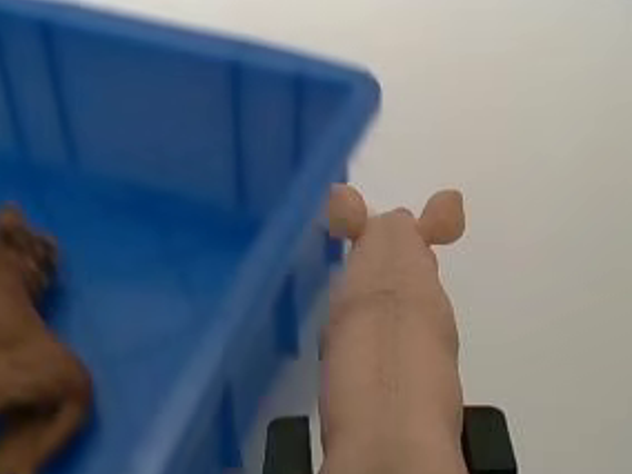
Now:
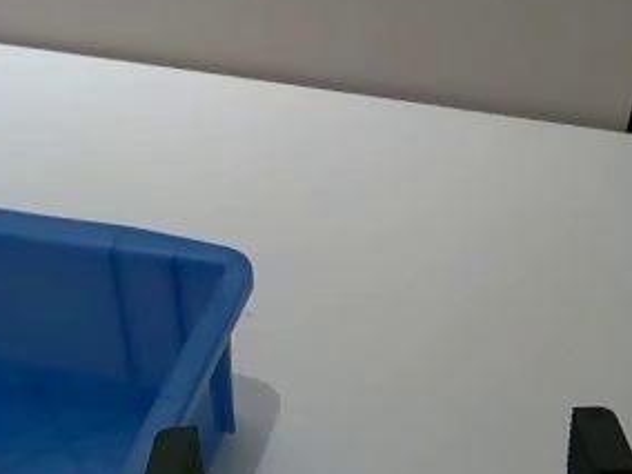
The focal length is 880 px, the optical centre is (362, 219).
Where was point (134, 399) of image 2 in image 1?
[241, 227]
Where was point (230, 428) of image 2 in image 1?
[337, 259]
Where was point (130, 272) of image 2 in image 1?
[251, 88]
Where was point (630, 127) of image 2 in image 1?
out of view
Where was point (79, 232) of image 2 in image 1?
[200, 42]
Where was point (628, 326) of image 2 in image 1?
out of view
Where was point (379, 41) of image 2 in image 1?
out of view
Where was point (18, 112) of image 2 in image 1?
out of view
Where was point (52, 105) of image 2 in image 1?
out of view
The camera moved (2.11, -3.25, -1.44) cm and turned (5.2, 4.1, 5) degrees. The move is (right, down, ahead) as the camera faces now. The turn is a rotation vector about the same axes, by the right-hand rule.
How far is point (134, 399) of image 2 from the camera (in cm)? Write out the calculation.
In image 1: (241, 227)
Lens distortion: small
With the camera's turn undone = (241, 227) rotated by (-5.2, -4.1, -5) degrees = (180, 321)
Disparity in y = 321 - 399 = -78 px
Pixels from centre = 321 - 219 = 102 px
Depth = (focal length × move down - pixels from centre × move ahead) / disparity = (880 × (-3.25) - 102 × (-1.44)) / (-78) = (-2860 - (-146.88)) / (-78) = -2713.12 / (-78) = 34.8 cm
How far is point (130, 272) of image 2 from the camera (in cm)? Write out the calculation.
In image 1: (251, 88)
Lens distortion: small
With the camera's turn undone = (251, 88) rotated by (-5.2, -4.1, -5) degrees = (180, 181)
Disparity in y = 181 - 272 = -91 px
Pixels from centre = 181 - 219 = -38 px
Depth = (focal length × move down - pixels from centre × move ahead) / disparity = (880 × (-3.25) - (-38) × (-1.44)) / (-91) = (-2860 - 54.72) / (-91) = -2914.72 / (-91) = 32.0 cm
